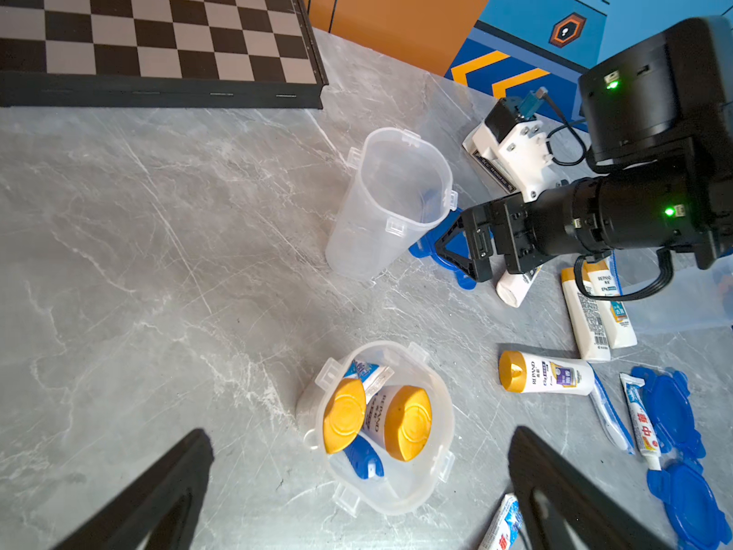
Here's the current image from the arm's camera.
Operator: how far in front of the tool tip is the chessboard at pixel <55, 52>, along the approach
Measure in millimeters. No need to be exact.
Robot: Roughly 272 mm ahead of the tips.
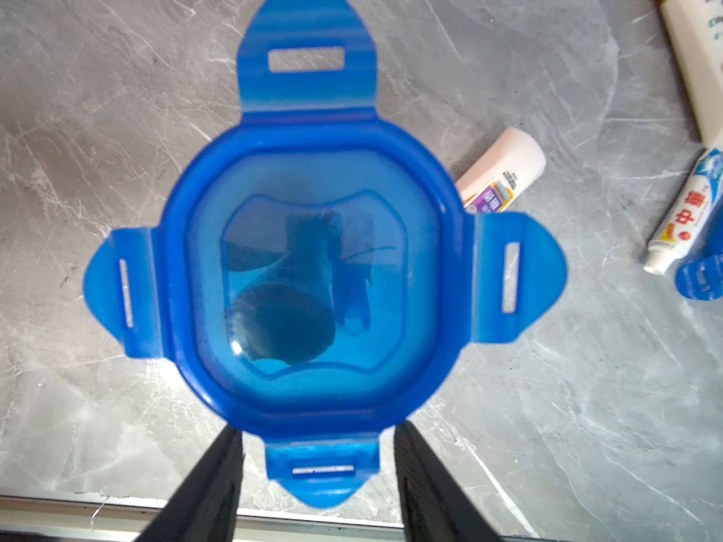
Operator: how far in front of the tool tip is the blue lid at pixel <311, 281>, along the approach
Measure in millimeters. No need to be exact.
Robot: Roughly 7 mm ahead of the tips.
